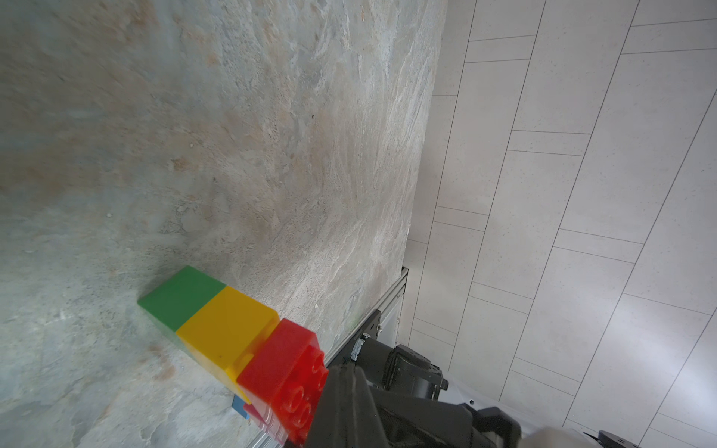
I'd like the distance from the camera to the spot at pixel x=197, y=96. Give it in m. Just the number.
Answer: 0.136
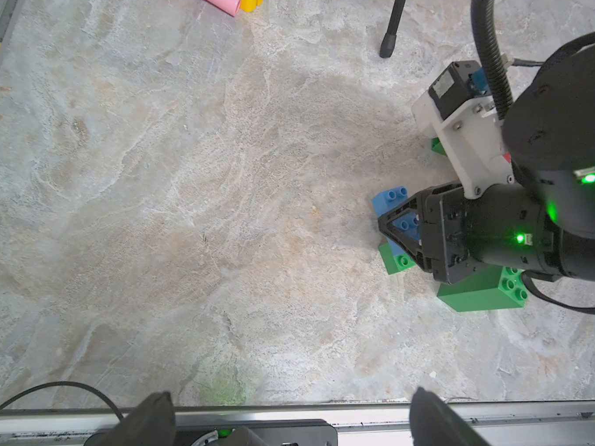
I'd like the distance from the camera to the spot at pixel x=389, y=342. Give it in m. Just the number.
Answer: 0.298
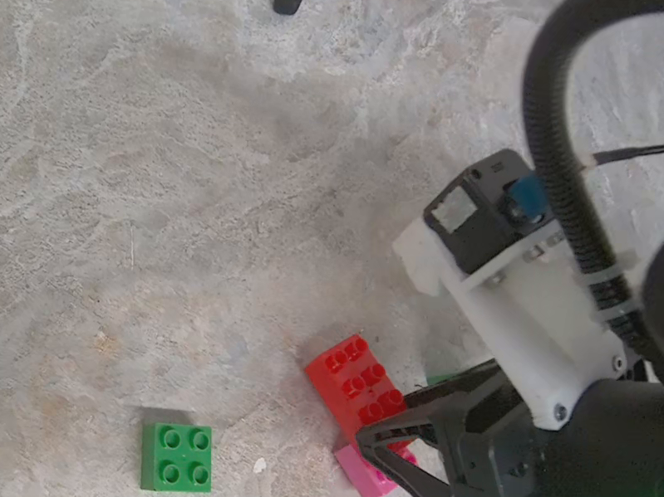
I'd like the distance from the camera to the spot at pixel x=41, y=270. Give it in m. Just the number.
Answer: 0.255
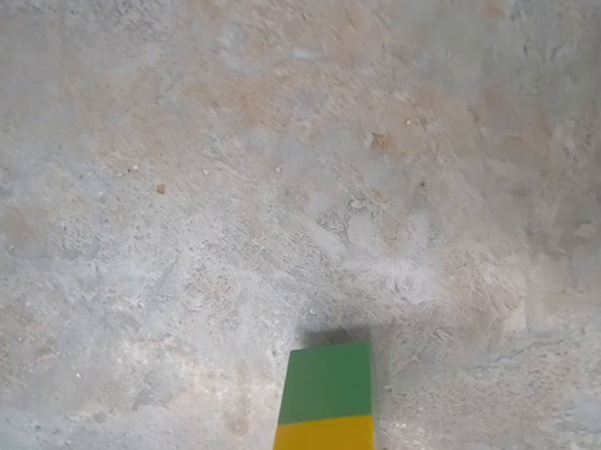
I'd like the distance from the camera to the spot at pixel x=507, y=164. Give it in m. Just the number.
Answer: 0.193
